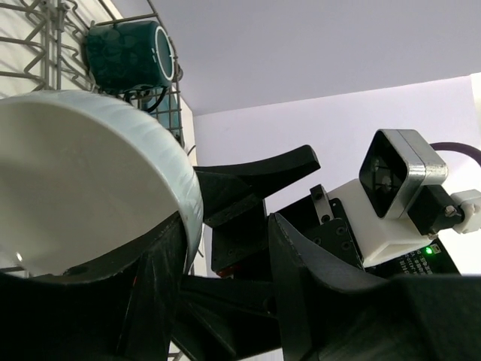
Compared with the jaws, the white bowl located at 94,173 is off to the left.
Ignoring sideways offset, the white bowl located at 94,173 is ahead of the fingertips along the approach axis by 1.5 centimeters.
